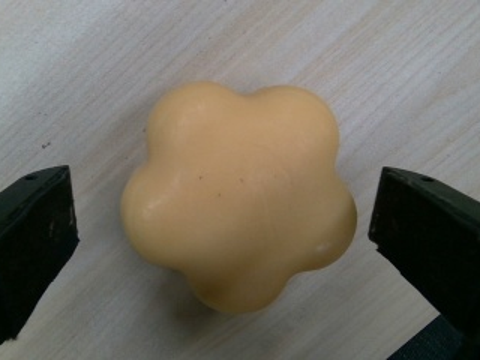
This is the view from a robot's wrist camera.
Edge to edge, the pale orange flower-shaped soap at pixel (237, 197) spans 6 cm.
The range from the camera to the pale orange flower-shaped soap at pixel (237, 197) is 8 cm.
